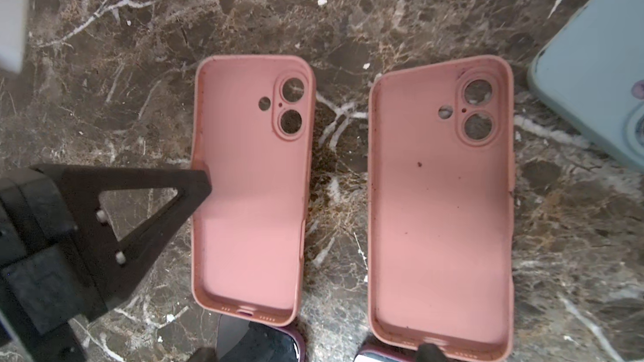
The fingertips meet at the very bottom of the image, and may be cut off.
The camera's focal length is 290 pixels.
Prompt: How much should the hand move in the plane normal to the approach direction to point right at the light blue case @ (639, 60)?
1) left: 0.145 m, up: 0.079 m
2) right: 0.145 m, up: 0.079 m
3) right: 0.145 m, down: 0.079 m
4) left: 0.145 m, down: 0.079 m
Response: 2) right: 0.145 m, up: 0.079 m

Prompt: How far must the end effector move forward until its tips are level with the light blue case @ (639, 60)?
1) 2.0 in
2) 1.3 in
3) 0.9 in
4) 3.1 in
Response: 4) 3.1 in

